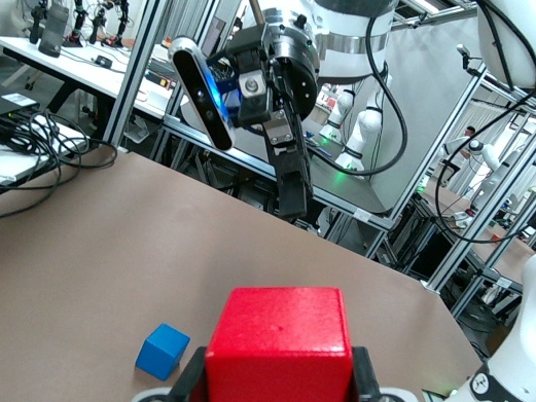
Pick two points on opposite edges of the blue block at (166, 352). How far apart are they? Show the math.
True size ~ 5.4 cm
Opposite edges: (144, 342), (179, 359)
Size in pixels = sqrt((179 - 144)**2 + (359 - 342)**2) = 39 px
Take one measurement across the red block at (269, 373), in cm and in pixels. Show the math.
True size ~ 4.7 cm
Opposite edges: (207, 373), (351, 373)
Size in pixels = 351 - 207 = 144 px
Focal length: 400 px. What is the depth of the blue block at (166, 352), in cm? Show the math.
Distance = focal length * true size / size in pixels = 400 * 5.4 / 39 = 55.4 cm
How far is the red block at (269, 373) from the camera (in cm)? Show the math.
Distance = focal length * true size / size in pixels = 400 * 4.7 / 144 = 13.1 cm
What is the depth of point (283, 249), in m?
1.147
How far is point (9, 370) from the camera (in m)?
0.478
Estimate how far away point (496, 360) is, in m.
0.757
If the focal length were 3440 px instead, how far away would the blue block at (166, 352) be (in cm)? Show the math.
Distance = focal length * true size / size in pixels = 3440 * 5.4 / 39 = 476.3 cm
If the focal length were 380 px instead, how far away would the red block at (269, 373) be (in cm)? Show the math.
Distance = focal length * true size / size in pixels = 380 * 4.7 / 144 = 12.4 cm
